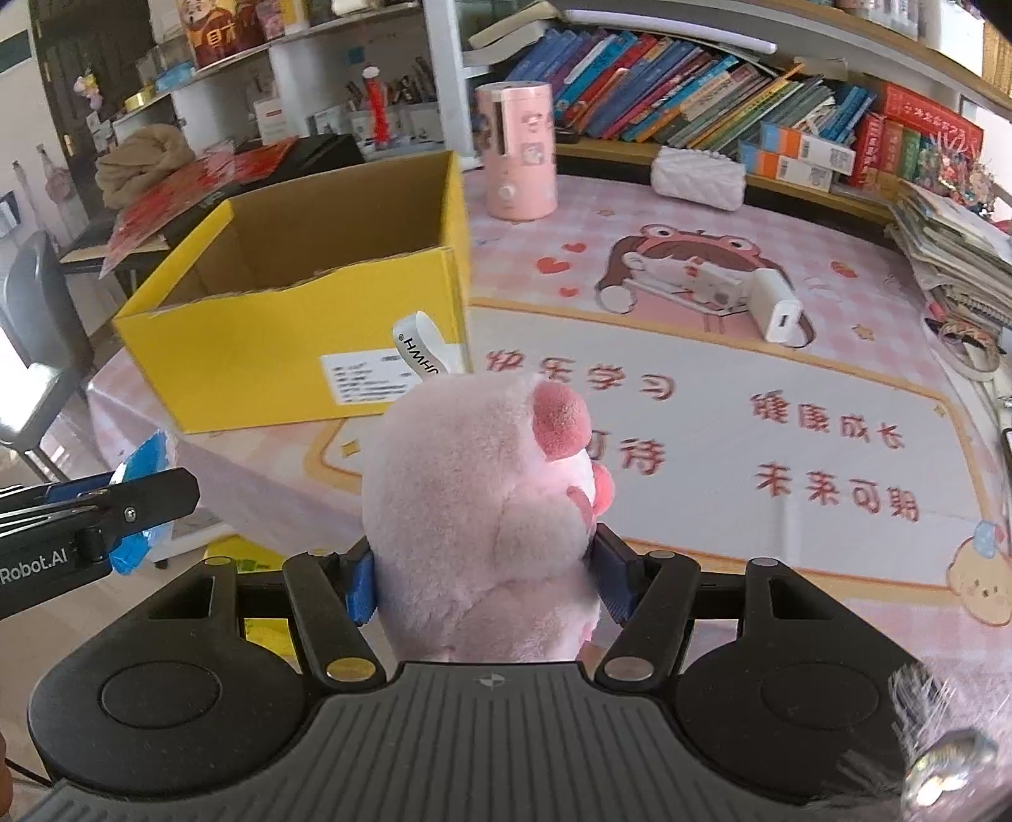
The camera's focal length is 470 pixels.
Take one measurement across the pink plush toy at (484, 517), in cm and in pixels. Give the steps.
Real size ≈ 5.7 cm
Edges: (362, 517), (596, 517)
Size in the image = 596 − 362 = 234 px
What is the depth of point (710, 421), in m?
0.290
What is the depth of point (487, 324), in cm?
38.0
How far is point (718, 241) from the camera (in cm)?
46.2
